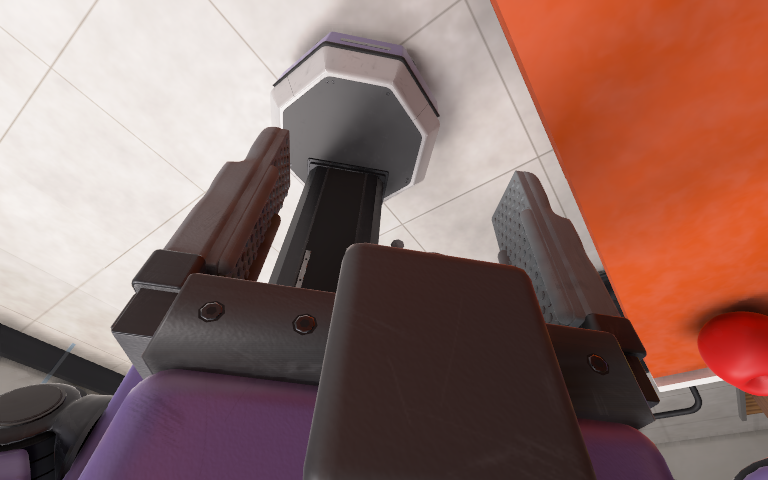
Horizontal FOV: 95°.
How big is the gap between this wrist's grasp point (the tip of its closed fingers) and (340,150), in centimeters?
92.6

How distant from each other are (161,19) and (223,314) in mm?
1350

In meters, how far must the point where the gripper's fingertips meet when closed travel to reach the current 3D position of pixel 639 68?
0.37

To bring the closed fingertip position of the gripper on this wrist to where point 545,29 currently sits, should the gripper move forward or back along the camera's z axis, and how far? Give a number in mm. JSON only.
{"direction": "forward", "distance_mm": 193}

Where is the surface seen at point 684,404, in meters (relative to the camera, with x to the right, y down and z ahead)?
(2.226, 1.219, 2.610)

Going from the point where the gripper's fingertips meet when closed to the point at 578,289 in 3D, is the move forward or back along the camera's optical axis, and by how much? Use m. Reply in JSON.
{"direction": "back", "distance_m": 0.054}

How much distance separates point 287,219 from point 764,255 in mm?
1444

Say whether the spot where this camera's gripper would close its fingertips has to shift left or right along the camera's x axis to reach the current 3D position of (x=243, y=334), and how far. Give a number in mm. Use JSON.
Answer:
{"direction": "left", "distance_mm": 33}

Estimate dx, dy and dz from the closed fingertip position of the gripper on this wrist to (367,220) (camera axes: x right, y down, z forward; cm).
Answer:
(-4.9, -2.3, 75.8)

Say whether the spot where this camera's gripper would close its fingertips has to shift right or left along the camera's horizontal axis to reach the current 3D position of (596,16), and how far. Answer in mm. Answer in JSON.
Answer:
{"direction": "right", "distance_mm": 198}

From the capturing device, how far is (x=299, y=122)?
0.99 m

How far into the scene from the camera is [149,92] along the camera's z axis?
1204 mm

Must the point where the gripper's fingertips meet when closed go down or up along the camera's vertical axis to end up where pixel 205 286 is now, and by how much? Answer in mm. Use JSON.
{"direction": "down", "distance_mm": 37}

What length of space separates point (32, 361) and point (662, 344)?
3.38 metres

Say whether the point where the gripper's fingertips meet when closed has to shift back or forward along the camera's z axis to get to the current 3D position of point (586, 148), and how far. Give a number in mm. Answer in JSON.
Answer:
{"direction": "forward", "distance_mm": 277}

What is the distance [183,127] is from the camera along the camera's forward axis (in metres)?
1.29

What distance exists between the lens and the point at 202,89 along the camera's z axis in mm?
1188

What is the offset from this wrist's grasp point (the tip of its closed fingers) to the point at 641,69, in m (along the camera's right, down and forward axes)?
(0.263, -0.151, 0.213)

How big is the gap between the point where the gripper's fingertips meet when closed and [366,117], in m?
0.87

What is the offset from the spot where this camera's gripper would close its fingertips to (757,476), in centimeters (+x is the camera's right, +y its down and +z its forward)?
(20.4, 16.1, 4.3)
